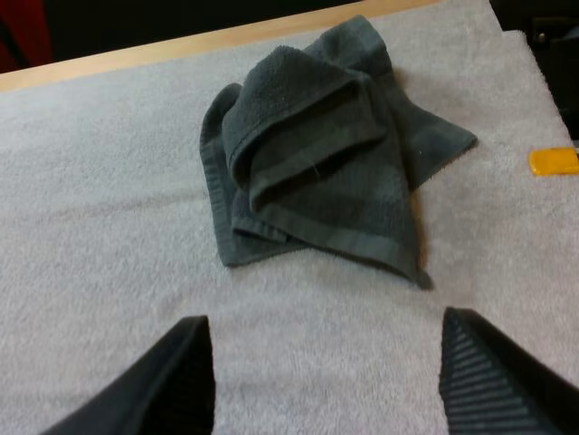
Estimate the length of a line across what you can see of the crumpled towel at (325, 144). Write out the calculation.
Actual span ≈ 23.2 cm
Edges: (202, 131), (455, 159)
Span in pixels = √((455 − 202)² + (159 − 131)²) = 255 px
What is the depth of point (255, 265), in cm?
43.1
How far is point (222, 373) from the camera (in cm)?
37.3
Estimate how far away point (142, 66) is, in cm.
69.6
